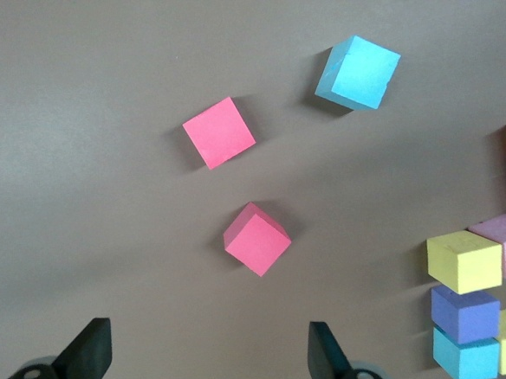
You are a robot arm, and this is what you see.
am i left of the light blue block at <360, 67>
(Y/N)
Y
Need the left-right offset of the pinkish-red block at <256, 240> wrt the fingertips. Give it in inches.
1.6 inches right
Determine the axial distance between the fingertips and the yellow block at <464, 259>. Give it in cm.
26.9 centimeters
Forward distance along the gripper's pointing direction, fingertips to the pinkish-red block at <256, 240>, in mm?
247 millimeters
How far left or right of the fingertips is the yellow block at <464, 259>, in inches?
12.4 inches right
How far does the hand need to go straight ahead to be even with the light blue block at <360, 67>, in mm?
220 millimeters
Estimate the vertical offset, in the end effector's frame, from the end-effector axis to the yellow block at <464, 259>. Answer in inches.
0.9 inches down
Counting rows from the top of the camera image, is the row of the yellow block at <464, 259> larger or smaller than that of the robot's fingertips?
smaller
